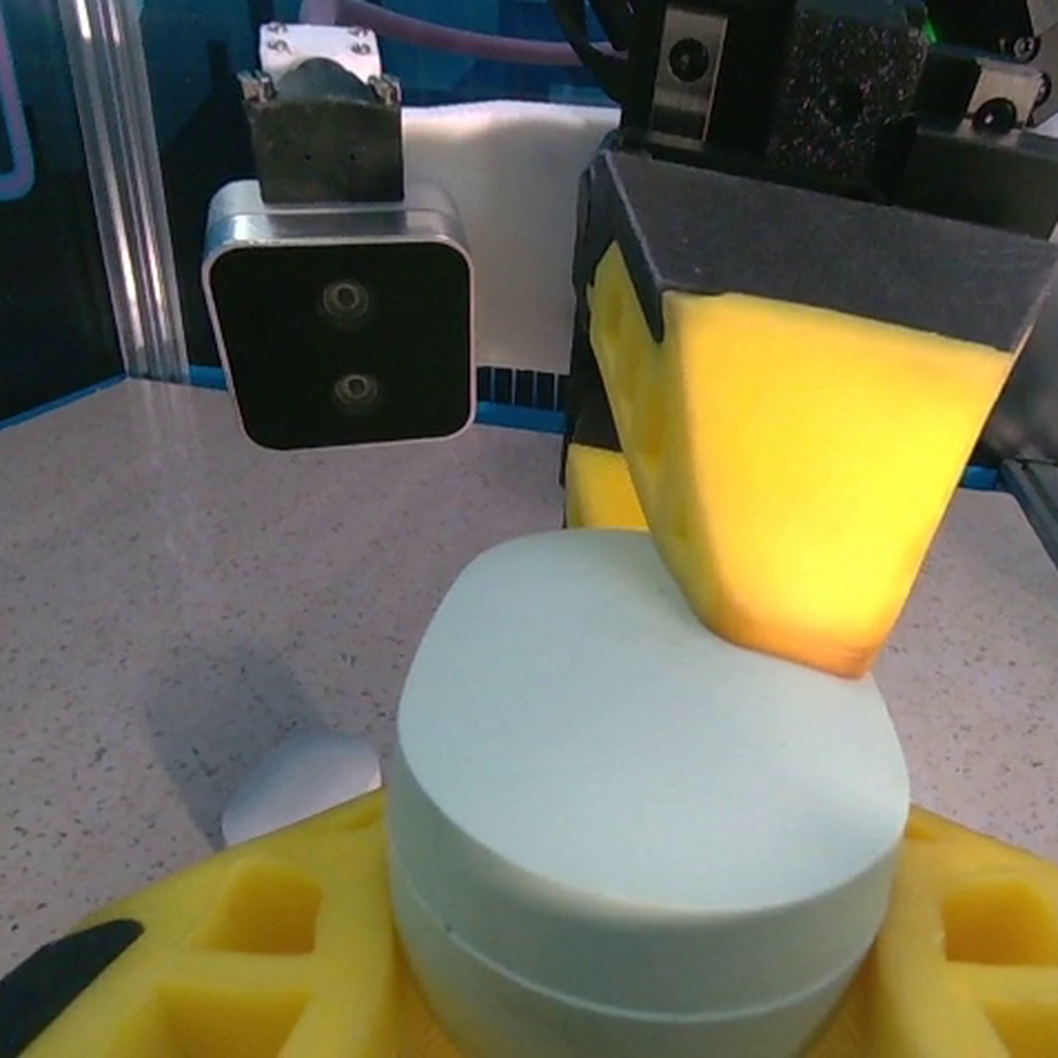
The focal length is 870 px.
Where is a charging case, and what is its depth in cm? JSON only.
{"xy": [648, 815], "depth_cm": 5.6}
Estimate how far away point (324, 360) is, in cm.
14.5
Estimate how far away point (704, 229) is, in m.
0.097
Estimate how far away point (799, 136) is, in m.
0.121
